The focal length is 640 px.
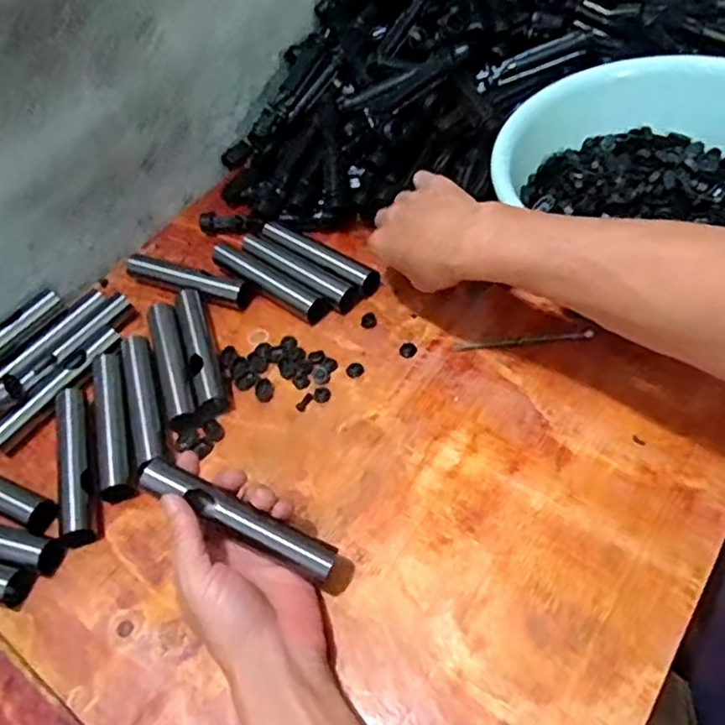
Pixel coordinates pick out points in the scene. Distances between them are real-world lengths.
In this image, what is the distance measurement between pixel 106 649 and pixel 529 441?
0.335 m

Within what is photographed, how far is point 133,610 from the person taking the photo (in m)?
0.454

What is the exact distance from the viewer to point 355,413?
525 mm

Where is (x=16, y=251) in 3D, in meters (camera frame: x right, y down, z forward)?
(-0.316, -0.102, 0.587)

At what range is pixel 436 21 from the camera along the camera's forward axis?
2.312 ft

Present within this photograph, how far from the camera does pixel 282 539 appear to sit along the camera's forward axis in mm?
424

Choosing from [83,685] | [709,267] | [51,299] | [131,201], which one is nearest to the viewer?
[709,267]

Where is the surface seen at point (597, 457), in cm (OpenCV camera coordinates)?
(17.3, 7.0, 47.3)

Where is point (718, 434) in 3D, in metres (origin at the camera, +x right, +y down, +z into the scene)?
(0.262, 0.053, 0.474)

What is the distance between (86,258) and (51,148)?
0.112m

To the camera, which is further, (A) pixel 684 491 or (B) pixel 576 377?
(B) pixel 576 377

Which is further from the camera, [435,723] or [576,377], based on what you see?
[576,377]

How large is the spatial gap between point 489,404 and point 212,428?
0.228 m

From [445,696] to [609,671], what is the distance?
3.93 inches

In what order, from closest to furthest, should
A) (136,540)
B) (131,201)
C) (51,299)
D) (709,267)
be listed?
(709,267)
(136,540)
(51,299)
(131,201)

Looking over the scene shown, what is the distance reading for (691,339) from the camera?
1.202 ft

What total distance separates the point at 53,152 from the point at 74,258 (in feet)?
0.341

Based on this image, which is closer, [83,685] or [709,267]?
[709,267]

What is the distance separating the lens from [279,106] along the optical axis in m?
0.704

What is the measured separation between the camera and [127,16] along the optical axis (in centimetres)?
59.1

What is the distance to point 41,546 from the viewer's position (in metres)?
0.471

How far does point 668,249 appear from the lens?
36.9 centimetres

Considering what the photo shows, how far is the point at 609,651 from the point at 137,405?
39.6 centimetres
